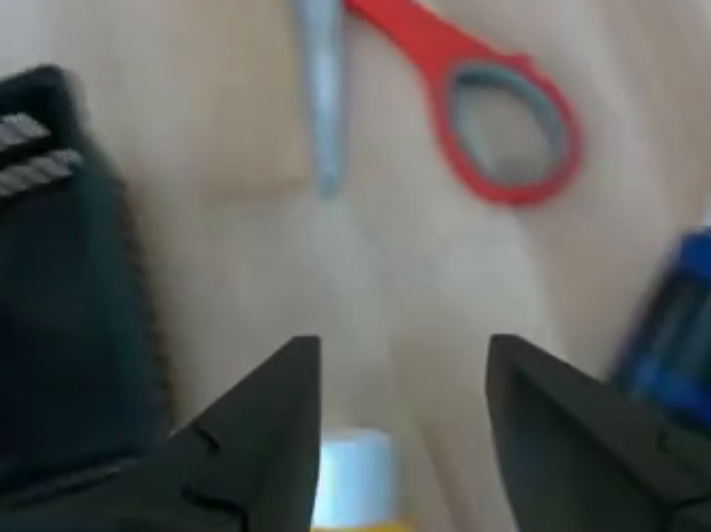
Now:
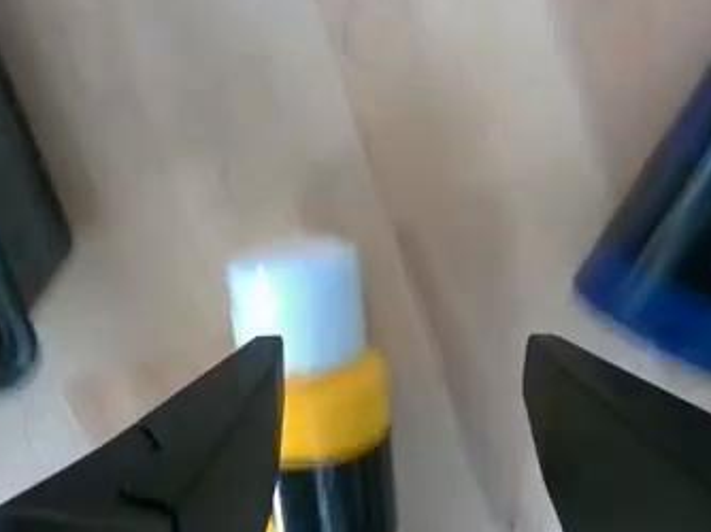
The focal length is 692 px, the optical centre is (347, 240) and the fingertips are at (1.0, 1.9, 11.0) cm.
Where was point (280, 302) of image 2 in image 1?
[336, 473]
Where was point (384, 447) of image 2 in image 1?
out of view
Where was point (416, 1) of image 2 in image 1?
[436, 258]
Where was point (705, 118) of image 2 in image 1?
[638, 343]
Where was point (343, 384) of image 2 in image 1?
out of view
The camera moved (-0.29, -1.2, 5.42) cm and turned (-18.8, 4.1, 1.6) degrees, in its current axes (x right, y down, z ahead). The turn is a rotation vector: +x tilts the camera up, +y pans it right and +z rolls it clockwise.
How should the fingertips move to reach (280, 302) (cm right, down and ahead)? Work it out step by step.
In image 1: (336, 473)
Lens distortion: small
With the camera's turn undone = (336, 473) rotated by (18.8, -4.1, -1.6) degrees = (291, 239)
Shift in y = 239 − 302 = -63 px
Pixels from centre = 239 − 240 = -1 px
Depth = (focal length × move down − pixels from centre × move ahead) / shift = (692 × (-1.2) − (-1) × 5.42) / (-63) = (-830.4 − (-5.42)) / (-63) = -824.98 / (-63) = 13.1 cm
Right of the camera = (x − centre x) × depth / focal length = (280 − 347) × 13.1 / 692 = -1.3 cm
Down from the camera = (y − centre y) × depth / focal length = (302 − 240) × 13.1 / 692 = 1.2 cm
Offset = (right, down, depth) − fingertips = (-1.3, 1.2, 13.1) − (1.0, 1.9, 11.0) = (-2.3, -0.7, 2.1) cm
Between the fingers? no
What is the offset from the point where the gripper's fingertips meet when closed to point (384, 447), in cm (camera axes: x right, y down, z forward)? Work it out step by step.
In image 1: out of view, so can't triangulate
Depth by eye ≈ 13.6 cm
Right of the camera = (x − centre x) × depth / focal length = (384 − 347) × 13.6 / 692 = 0.7 cm
Down from the camera = (y − centre y) × depth / focal length = (447 − 240) × 13.6 / 692 = 4.1 cm
Offset = (right, down, depth) − fingertips = (0.7, 4.1, 13.6) − (1.0, 1.9, 11.0) = (-0.3, 2.2, 2.6) cm
Between the fingers? no
